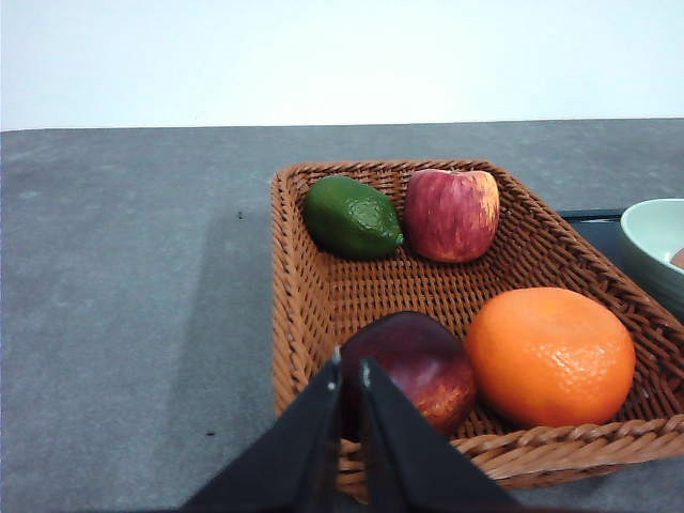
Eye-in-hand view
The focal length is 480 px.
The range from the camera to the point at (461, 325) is 0.319 metres.
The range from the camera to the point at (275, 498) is 0.070 metres.
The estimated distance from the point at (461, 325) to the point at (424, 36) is 0.501 metres.
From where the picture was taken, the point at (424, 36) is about 0.676 metres away.
